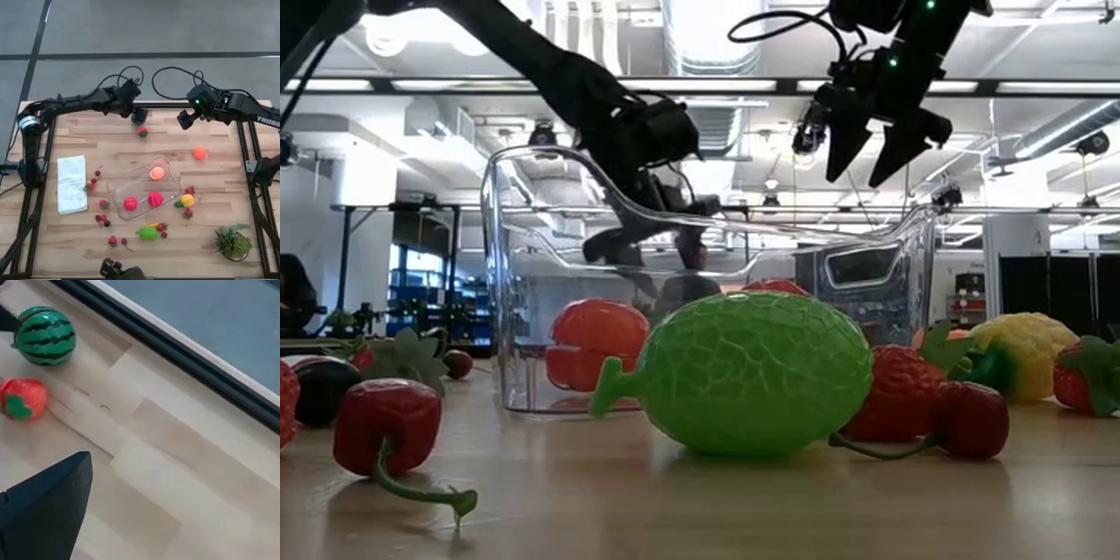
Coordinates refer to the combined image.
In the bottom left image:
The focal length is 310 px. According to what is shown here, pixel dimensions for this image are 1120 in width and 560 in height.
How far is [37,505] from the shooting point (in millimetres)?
72

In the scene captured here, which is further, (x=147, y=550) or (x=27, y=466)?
(x=27, y=466)

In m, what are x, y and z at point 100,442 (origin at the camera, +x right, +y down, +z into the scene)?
(-0.041, 0.023, 0.332)

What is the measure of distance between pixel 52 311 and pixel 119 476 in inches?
7.23

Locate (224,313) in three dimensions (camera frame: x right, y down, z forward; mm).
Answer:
(408, -516, 1431)

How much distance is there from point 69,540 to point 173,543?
0.760 ft

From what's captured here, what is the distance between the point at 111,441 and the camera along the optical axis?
33.2 centimetres

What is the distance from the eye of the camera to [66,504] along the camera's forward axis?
86 millimetres

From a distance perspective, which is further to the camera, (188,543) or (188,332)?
(188,332)

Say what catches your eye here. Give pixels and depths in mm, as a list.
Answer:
- melon (44, 335): 316 mm

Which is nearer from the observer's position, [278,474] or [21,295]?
[278,474]

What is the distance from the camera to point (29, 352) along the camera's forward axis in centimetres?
32.3

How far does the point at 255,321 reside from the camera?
1415 millimetres

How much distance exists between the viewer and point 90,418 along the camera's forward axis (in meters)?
0.34

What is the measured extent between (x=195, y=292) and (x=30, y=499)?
1571mm

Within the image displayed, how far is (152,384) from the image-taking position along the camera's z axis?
0.35 m

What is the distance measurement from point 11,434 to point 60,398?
0.06 metres

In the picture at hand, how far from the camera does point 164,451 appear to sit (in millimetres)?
328
